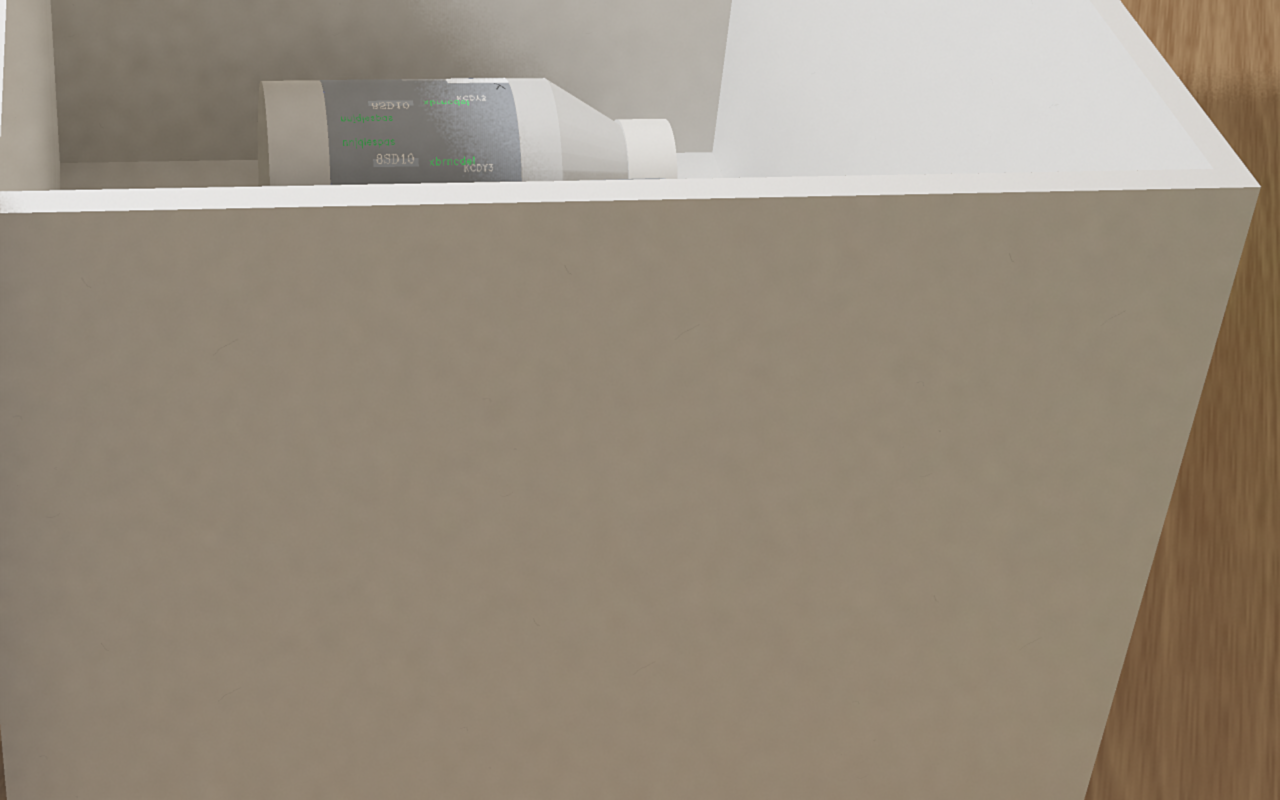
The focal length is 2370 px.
**Question:** camera to pixel (1152, 287) distance pls
(Unit: cm) Reply in plain English.
**Answer:** I'd say 38.4 centimetres.

**Question:** which is deeper pixel (683, 736) or pixel (562, 200)
Reply in plain English.
**Answer:** The farther one is pixel (683, 736).

**Question:** the camera and pixel (941, 581) more than 87 centimetres apart?
**Answer:** No

**Question:** How far off is pixel (503, 605) from whoever took this picture? (Unit: cm) Reply in plain English.
**Answer:** 39.9 centimetres.

**Question:** Estimate how far from the lens pixel (814, 231) is. (Unit: cm) Reply in plain English.
**Answer:** It's about 36.5 centimetres away.

**Question:** Is the camera more than 80 centimetres away from pixel (122, 489)?
**Answer:** No

